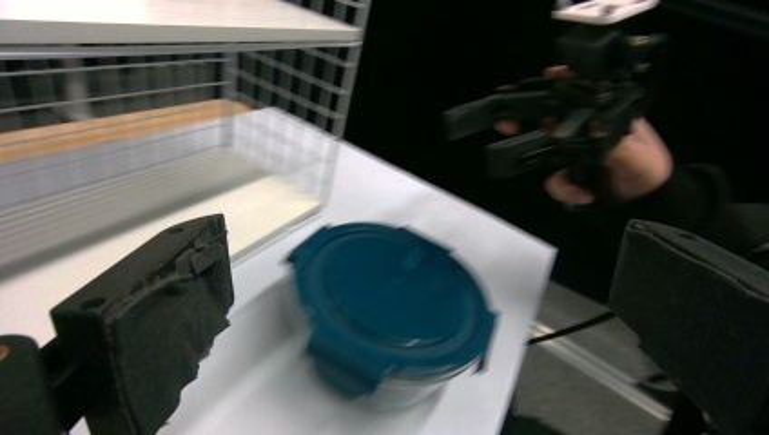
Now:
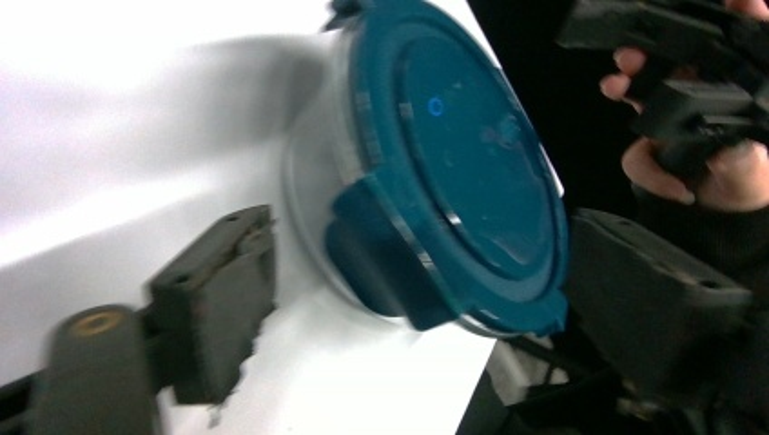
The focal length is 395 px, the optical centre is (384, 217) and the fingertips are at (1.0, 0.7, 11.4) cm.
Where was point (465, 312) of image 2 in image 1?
[389, 377]
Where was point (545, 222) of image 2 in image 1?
[460, 299]
